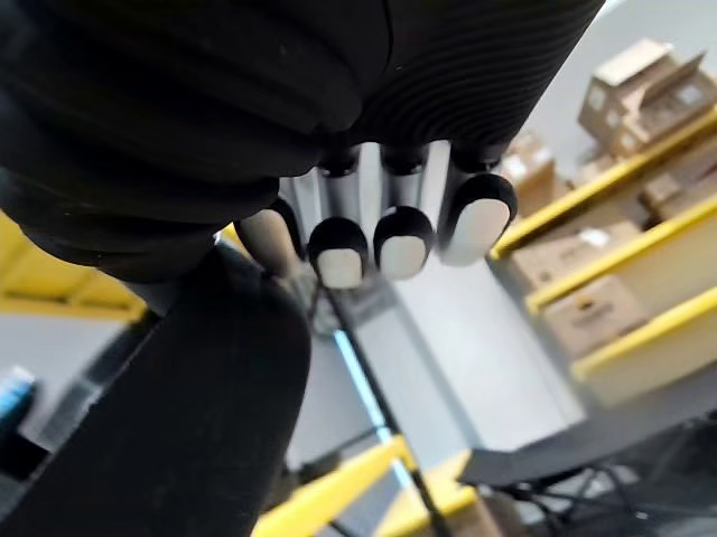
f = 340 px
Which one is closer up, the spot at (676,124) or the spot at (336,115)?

spot at (336,115)

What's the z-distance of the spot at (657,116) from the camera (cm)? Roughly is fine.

117

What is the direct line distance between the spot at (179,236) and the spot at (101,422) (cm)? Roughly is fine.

5

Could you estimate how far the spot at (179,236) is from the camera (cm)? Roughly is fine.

7

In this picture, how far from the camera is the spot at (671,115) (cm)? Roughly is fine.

115

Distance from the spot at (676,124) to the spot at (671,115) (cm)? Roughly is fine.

4

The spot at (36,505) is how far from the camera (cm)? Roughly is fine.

7

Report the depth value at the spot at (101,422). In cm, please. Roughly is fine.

8

